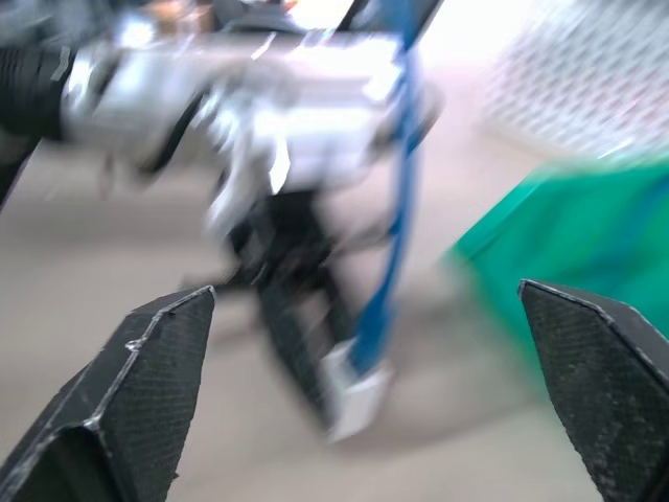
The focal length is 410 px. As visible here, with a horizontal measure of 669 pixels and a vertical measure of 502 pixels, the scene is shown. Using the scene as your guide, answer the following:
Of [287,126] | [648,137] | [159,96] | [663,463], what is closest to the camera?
[663,463]

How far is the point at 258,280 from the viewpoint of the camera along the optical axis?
0.184 metres

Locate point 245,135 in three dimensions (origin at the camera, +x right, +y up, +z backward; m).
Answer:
(-0.036, 0.049, -0.173)

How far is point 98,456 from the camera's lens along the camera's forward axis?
0.187ft

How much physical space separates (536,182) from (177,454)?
0.695ft

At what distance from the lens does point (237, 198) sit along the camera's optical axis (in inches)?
7.05

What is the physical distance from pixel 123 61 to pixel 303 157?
138 mm

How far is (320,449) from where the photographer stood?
0.579ft

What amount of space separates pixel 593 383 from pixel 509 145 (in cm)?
42.6

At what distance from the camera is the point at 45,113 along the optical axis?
0.237 m

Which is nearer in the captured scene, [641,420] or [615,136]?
[641,420]

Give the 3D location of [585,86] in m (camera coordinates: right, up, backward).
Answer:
(0.243, 0.156, -0.383)

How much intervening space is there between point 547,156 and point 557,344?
41.2 centimetres

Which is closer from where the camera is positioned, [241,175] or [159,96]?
[241,175]

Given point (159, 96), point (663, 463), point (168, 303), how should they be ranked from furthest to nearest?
point (159, 96) > point (168, 303) > point (663, 463)

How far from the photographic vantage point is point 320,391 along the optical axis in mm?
164

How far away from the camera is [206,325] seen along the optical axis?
0.313ft

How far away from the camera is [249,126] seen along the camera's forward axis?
0.173 meters

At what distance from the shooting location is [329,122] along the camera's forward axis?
0.553 feet

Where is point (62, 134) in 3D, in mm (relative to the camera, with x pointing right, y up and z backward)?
(-161, 71, -244)

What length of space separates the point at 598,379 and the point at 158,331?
7.8 centimetres

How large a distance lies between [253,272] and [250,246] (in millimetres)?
12

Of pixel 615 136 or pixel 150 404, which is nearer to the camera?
pixel 150 404
